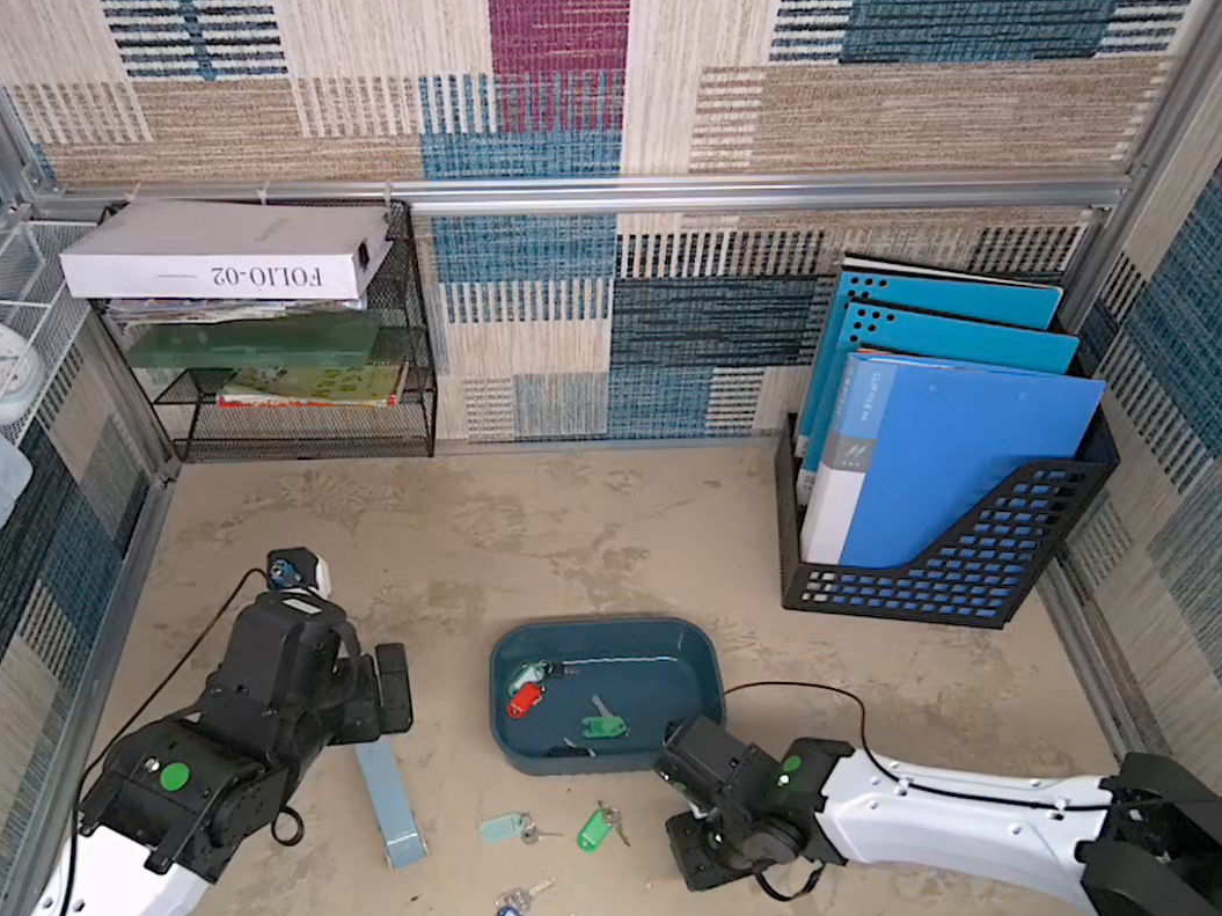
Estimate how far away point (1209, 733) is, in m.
0.896
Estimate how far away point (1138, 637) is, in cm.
100.2
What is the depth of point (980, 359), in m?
0.896
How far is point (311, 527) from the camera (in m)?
1.155
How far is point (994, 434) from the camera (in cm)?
90.7
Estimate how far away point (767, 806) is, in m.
0.630
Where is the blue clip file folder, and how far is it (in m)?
(920, 445), 0.891 m
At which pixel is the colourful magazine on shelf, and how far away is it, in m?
(322, 383), 1.022 m
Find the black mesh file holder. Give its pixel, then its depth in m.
(975, 574), 0.974 m
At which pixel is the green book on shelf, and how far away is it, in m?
(336, 337), 1.046 m
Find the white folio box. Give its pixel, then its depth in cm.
(257, 247), 83.0 cm
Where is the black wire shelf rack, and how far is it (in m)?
(226, 379), 1.020 m
